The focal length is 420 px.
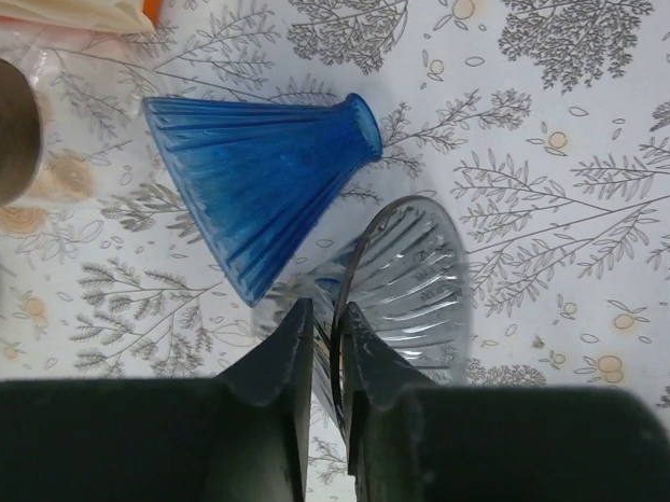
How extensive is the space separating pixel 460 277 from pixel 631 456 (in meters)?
0.19

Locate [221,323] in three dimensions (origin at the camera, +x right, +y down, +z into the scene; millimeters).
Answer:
(-66, 42, 241)

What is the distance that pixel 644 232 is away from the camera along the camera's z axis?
0.20 meters

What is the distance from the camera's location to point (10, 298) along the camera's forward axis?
0.851ft

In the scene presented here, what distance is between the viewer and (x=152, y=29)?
0.649ft

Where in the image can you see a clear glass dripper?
[413,282]

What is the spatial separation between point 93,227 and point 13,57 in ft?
0.31

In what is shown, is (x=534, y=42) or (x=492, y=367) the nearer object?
(x=534, y=42)

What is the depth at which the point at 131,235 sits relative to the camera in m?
0.23

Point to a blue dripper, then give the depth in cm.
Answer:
[257,179], 15.5 cm

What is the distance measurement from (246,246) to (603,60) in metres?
0.17

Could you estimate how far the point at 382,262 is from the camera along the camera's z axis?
20.5 cm

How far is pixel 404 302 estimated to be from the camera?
211mm

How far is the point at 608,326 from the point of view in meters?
0.21

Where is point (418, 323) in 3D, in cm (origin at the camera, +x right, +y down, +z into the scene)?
(4.3, 3.7, 21.5)

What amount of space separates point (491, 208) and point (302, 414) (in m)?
0.15

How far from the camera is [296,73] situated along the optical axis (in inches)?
7.88

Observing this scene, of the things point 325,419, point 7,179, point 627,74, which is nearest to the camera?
point 7,179

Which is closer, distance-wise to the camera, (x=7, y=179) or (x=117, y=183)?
(x=7, y=179)
